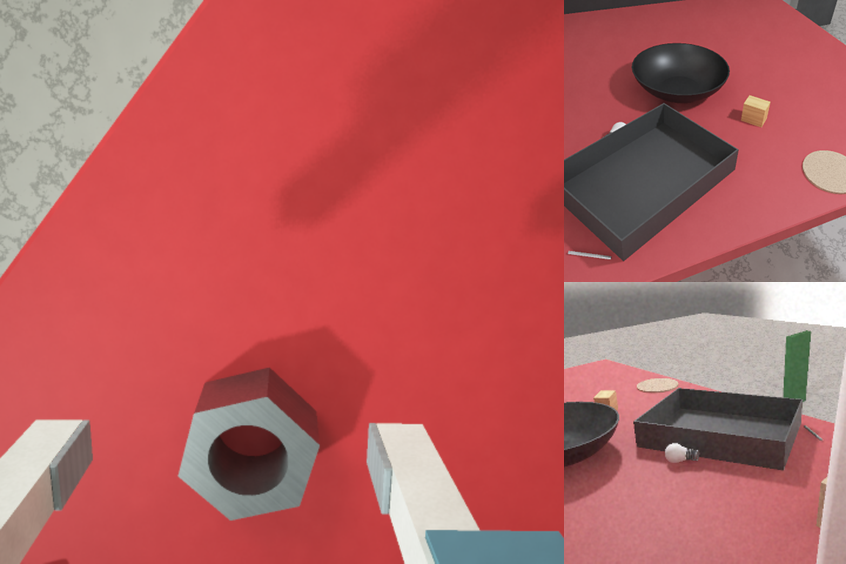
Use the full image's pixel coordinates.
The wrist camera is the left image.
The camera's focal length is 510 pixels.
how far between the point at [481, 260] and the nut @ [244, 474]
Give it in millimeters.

My estimate is 101 millimeters.

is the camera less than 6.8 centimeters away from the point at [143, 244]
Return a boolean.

False

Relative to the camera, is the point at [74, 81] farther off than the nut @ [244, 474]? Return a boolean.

True

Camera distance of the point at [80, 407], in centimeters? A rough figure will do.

17 centimeters from the camera.

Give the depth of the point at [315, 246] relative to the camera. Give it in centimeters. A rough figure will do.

16 centimeters, roughly.

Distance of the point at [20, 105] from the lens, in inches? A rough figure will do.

31 inches.

